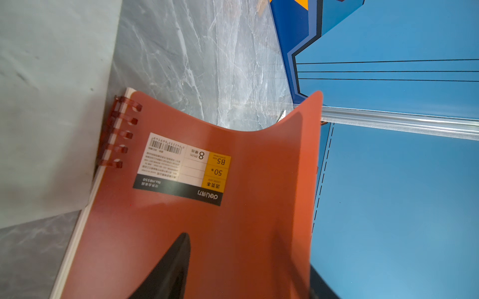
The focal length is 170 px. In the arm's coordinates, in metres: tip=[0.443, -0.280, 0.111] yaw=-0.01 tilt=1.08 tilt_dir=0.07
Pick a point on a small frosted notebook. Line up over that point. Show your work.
Small frosted notebook: at (195, 222)
Spot straight below the gripper: (234, 241)
Gap right in the image: about 0.015 m, after correcting for the viewing angle (in raw pixels, the point is left of the landing spot)
Gap up in the image: about -0.020 m, after correcting for the viewing angle (in raw pixels, the point is above the landing spot)
Image right, in the arm's axes = (cos(yaw), sin(yaw)) = (cos(-0.01), sin(-0.01)) = (1.000, -0.010)
Image up, in the arm's axes = (-sin(yaw), cos(yaw)) = (0.010, 1.000)
Move = gap right * image right + gap up * image up = 0.015 * (1.000, -0.010) + (-0.020) * (0.010, 1.000) = (0.015, -0.020) m
Target = tip + move = (0.443, -0.280) + (0.015, -0.020) = (0.458, -0.300) m
Distance to move = sqrt(0.015^2 + (-0.020)^2) = 0.025 m
Lined up before the move (within 0.02 m)? 0.025 >= 0.02, so no
